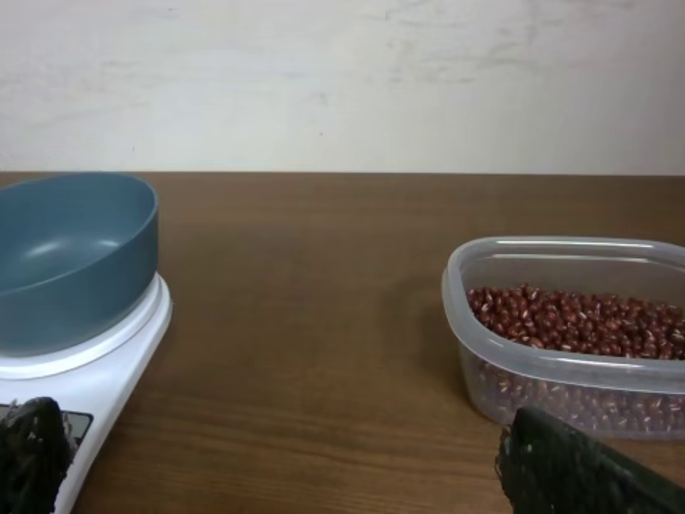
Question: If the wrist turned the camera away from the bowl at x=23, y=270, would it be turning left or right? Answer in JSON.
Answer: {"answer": "right"}

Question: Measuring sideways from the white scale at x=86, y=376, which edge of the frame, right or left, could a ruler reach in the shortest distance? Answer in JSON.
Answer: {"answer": "left"}

